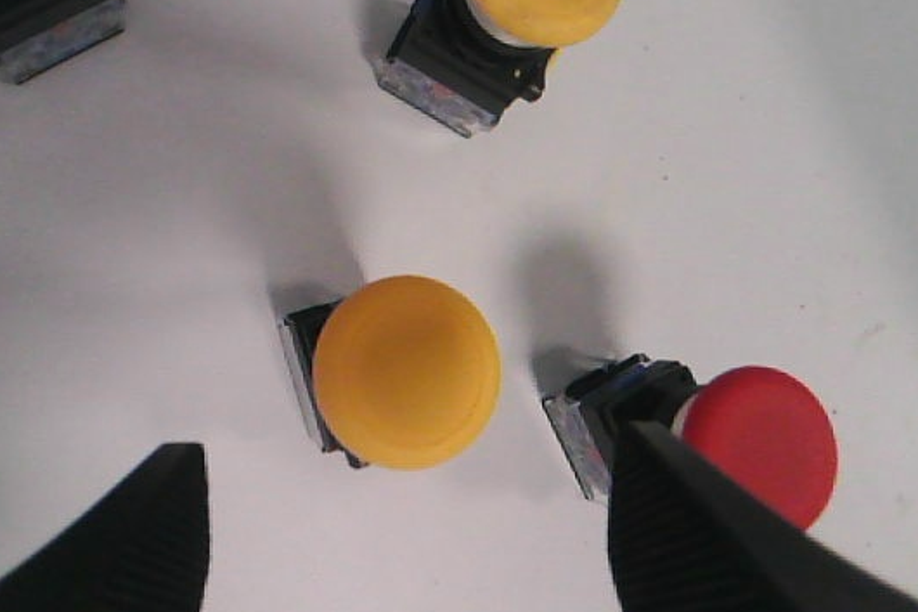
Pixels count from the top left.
will need to grip the yellow-capped button at pixel [406, 366], how wide is it
Measure in mm. -> 41 mm
For this image, determine the depth of the yellow-capped button at pixel [406, 366]. Measure in mm. -> 181 mm
What's the depth of the red-capped button at pixel [756, 422] in this frame in mm? -> 205 mm
